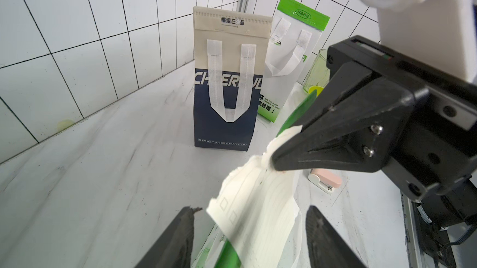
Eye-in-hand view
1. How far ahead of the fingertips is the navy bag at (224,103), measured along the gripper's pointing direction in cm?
24.2 centimeters
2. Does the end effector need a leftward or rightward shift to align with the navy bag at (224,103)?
left
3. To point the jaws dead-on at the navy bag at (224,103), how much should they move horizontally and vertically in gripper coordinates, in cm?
left 3.8 centimeters; down 5.5 centimeters
